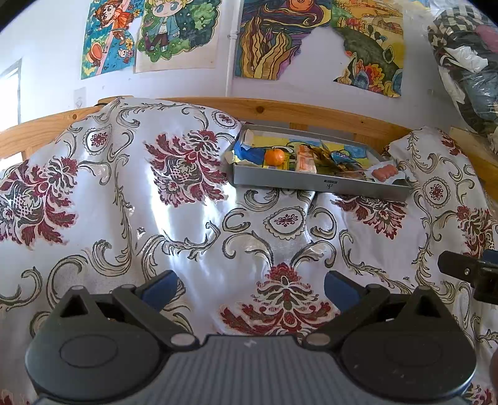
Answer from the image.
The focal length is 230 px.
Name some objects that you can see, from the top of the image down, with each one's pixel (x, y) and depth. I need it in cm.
- colorful painting: [272, 32]; 50.0 cm
- orange fruit: [275, 157]; 41.8 cm
- gray tray: [243, 175]; 38.5 cm

